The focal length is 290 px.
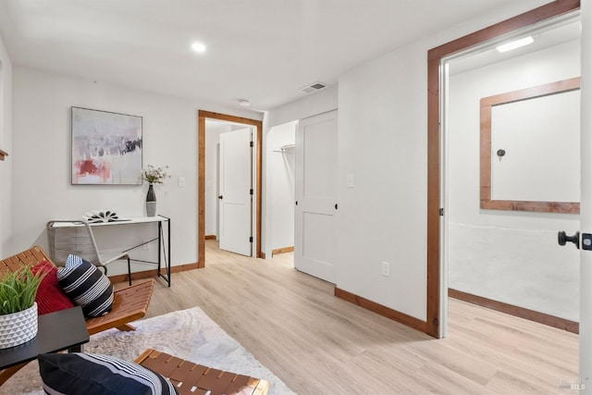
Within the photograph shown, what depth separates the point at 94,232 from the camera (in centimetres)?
331

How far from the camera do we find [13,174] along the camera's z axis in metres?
2.86

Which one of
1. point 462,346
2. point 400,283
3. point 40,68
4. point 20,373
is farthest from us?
point 40,68

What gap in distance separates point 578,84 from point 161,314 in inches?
154

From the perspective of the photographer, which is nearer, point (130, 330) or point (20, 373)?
point (20, 373)

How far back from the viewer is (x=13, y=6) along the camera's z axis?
6.26ft

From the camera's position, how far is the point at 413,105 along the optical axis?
2.37 metres

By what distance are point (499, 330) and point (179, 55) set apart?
139 inches

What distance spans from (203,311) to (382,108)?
242 cm

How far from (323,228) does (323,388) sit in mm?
2160

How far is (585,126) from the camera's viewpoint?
43.9 inches

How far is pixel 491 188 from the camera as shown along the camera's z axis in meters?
2.84

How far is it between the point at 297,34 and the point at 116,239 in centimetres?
298

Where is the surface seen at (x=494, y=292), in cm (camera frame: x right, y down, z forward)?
(186, 89, 275)

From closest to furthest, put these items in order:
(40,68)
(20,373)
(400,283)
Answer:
(20,373) < (400,283) < (40,68)

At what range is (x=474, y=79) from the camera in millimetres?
2941

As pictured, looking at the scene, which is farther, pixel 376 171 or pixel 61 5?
pixel 376 171

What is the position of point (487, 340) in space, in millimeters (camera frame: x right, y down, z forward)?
(1415, 1057, 2166)

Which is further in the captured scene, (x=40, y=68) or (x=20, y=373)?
(x=40, y=68)

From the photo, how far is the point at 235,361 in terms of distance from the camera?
1.88 meters

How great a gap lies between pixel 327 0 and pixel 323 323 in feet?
7.75

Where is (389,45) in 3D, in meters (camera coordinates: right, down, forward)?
(0.78, -1.25, 2.43)

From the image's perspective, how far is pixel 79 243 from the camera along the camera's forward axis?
2.78 m
